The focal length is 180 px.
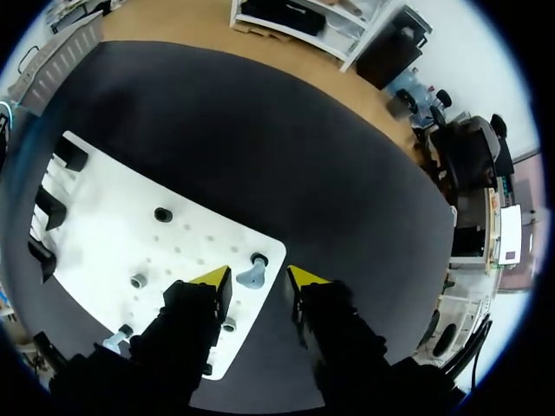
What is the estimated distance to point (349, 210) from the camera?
0.556 ft

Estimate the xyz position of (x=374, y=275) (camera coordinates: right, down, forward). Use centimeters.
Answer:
(11.9, 8.0, 16.6)

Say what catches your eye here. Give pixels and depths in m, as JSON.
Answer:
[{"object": "earbud", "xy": [251, 276], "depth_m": 0.105}]

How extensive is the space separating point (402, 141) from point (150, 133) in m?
1.784

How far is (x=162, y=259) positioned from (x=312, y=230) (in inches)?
5.08

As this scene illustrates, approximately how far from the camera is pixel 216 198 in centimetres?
14.5

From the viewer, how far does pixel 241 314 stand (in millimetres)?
130

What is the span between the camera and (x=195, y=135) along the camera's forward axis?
0.490ft

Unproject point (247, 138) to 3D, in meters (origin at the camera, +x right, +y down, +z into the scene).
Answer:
(-0.017, -0.058, 0.159)

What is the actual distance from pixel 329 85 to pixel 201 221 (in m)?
1.500

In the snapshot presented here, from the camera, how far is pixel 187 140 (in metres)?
0.147

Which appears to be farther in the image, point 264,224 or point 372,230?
point 372,230

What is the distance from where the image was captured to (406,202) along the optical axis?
0.192 metres

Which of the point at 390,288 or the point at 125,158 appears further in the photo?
the point at 390,288

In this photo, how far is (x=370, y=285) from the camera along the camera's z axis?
16.3 cm

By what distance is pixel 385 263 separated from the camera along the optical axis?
17.1cm

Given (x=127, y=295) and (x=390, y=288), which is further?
(x=390, y=288)

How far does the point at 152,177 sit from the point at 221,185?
6.3 centimetres
